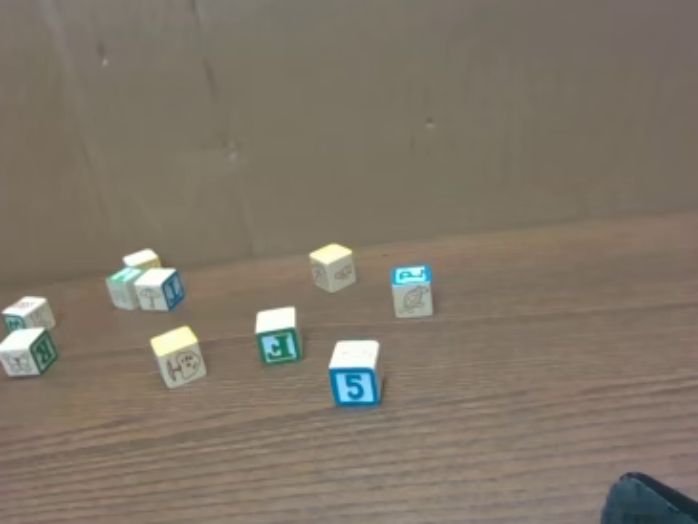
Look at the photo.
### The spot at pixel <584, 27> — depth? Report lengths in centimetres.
Around 53.8 centimetres

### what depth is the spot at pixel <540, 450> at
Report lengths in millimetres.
Around 345 millimetres

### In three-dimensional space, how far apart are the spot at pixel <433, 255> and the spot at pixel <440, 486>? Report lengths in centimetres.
Around 28.8 centimetres

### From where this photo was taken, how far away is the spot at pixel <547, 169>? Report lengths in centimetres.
Around 59.4 centimetres

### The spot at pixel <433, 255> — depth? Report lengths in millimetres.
Around 589 millimetres

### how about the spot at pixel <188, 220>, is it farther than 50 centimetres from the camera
Yes

